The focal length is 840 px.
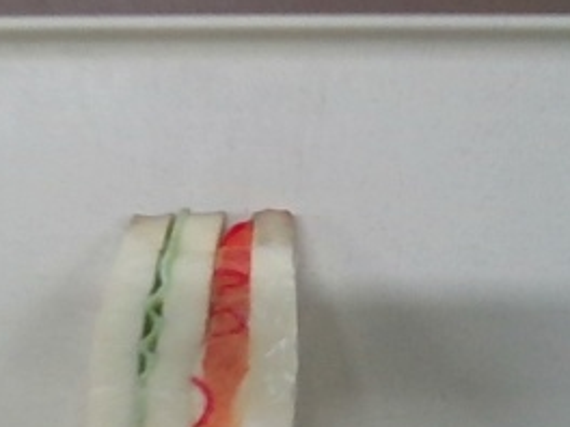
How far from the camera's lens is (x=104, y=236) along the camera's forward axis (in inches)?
9.29

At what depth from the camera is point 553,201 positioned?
0.787ft

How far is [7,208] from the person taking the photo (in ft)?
0.768

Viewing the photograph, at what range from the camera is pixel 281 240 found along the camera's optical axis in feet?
0.751

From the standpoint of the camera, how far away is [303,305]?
23.9 cm

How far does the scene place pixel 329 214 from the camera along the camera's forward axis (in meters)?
0.238

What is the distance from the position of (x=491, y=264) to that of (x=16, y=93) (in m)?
0.141

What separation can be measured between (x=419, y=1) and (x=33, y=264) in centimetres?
13.0

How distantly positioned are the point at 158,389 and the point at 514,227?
0.365 ft

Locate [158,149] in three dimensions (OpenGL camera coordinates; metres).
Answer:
(-0.036, 0.017, -0.235)

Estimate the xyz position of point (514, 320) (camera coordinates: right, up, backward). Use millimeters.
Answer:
(65, -31, -241)

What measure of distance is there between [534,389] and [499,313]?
0.025 meters

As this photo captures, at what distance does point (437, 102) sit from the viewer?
237 mm

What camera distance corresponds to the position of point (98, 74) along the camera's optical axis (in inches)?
9.18

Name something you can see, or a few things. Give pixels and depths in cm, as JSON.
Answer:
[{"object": "tray", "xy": [562, 309], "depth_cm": 24.2}]
